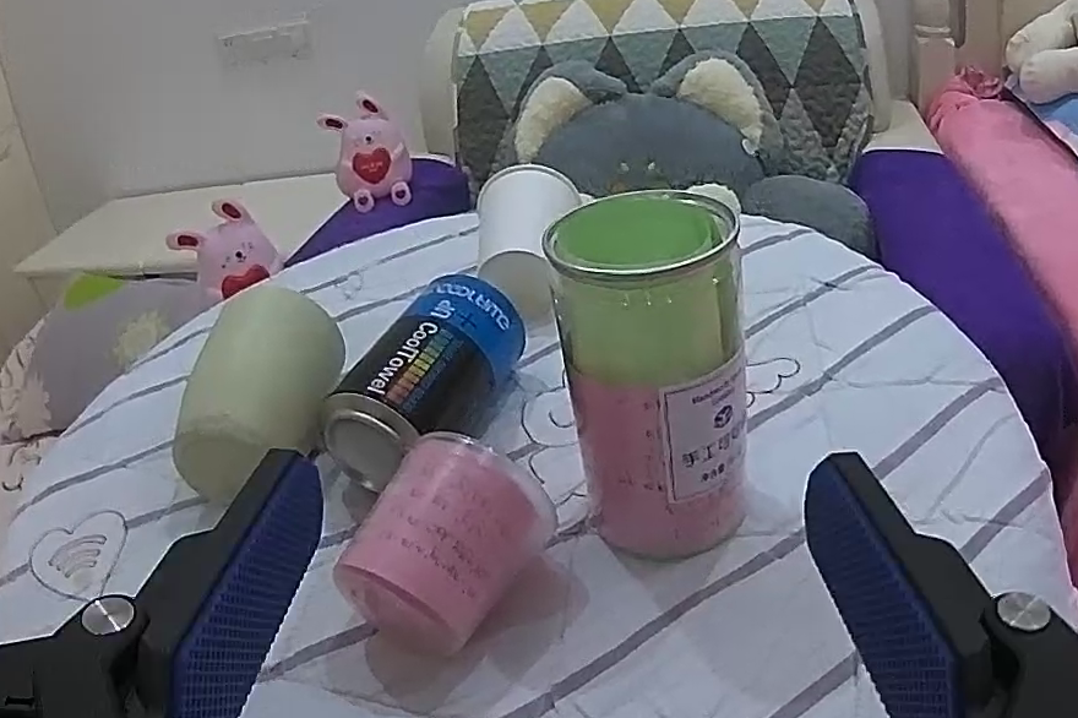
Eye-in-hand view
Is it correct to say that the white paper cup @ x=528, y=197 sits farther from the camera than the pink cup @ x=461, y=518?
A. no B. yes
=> B. yes
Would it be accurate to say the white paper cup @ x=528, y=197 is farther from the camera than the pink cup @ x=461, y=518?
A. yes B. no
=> A. yes
